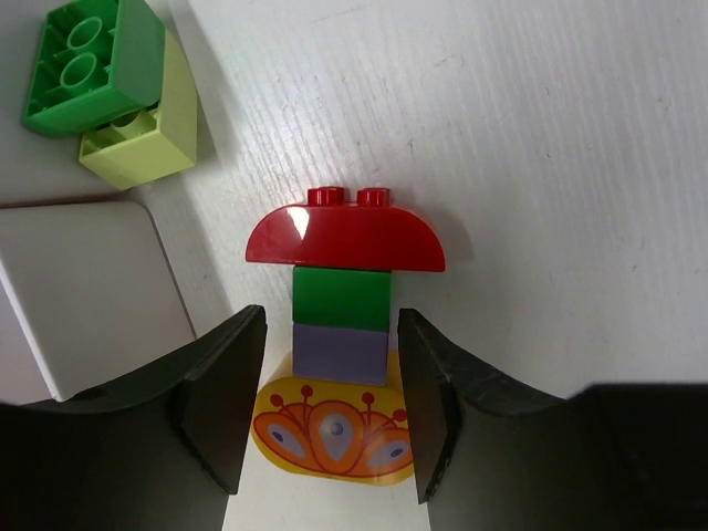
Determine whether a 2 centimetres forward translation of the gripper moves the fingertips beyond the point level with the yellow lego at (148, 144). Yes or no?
no
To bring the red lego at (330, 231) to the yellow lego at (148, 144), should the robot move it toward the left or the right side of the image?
left
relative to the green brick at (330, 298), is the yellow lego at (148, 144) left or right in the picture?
left
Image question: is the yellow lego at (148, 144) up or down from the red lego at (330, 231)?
up
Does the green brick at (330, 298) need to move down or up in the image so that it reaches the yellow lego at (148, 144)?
up
